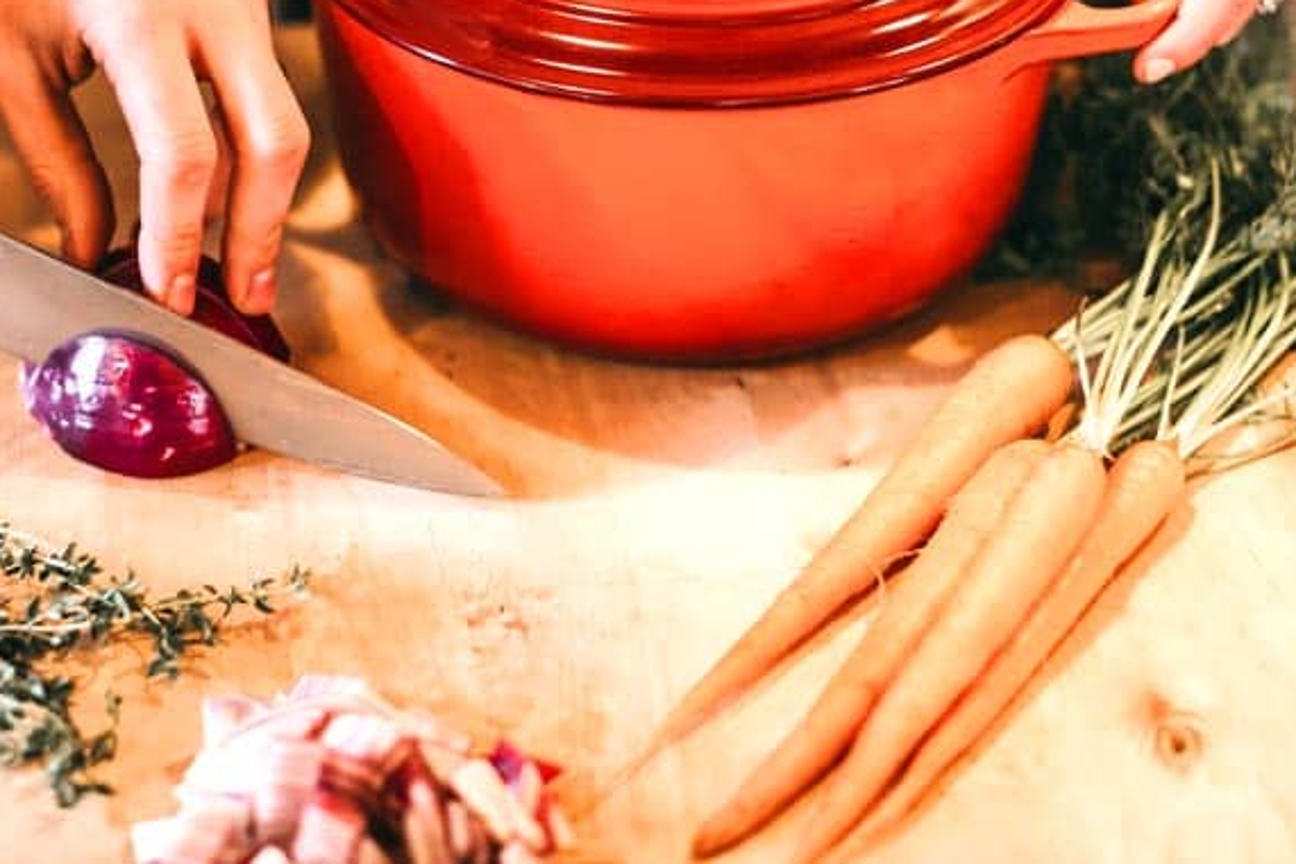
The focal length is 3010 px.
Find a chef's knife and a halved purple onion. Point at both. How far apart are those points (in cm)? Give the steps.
Chef's knife: pixel (85, 300), depth ≈ 87.3 cm
Halved purple onion: pixel (144, 386), depth ≈ 87.2 cm
Offset in the image plane ≈ 3.0 cm
Depth offset = 87.3 − 87.2 = 0.1 cm
Straight-line distance = √(offset in the image plane² + depth offset²) = √(3.0² + 0.1²) = 3.0 cm
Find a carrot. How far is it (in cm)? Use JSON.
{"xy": [890, 513], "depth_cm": 86.8}
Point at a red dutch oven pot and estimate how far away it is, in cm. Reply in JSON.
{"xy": [688, 30], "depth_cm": 84.6}
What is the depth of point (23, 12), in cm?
89.3
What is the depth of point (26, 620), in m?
0.83
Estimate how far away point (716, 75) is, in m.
0.84
